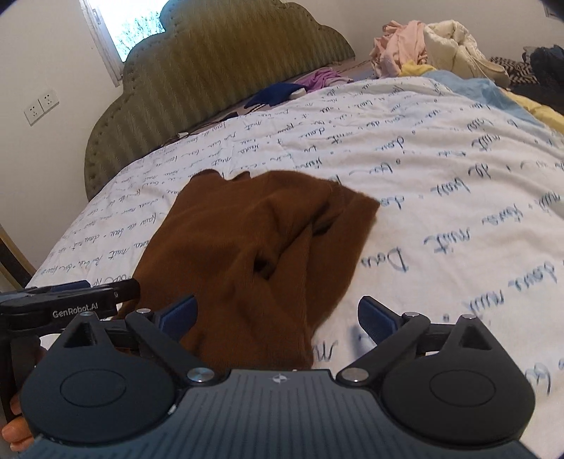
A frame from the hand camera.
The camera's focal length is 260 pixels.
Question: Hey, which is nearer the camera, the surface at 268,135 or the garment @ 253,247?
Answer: the garment @ 253,247

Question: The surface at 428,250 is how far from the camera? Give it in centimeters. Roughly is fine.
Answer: Around 19 centimeters.

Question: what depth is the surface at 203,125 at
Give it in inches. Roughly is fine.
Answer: The surface at 203,125 sits about 47 inches away.

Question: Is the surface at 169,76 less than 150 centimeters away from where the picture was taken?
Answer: Yes.

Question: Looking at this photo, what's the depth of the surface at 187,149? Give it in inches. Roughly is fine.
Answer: Somewhere near 25 inches.

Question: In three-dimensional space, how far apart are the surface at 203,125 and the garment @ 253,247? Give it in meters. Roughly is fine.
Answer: It comes to 1.20 meters.

